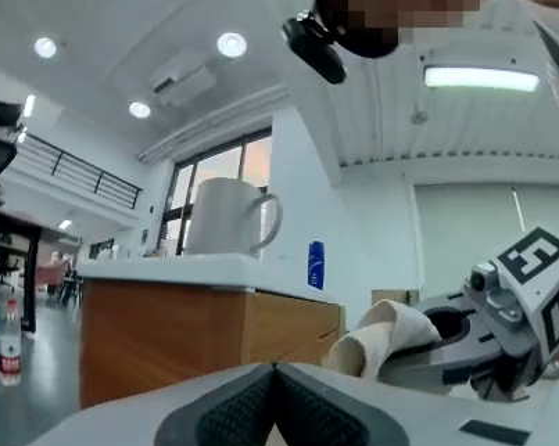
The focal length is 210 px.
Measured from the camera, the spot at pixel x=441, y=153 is 10.4 feet away.
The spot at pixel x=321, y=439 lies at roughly 0.2 feet from the camera.
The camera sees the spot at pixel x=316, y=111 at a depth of 8.4 feet.
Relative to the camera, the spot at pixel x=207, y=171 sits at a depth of 15.2 feet.
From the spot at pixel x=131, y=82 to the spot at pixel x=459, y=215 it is 20.1 feet.
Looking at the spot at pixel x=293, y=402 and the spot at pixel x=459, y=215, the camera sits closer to the spot at pixel x=293, y=402.
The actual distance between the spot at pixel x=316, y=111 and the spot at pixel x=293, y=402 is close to 9.7 feet.
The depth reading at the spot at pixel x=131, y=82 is 10.0 feet.
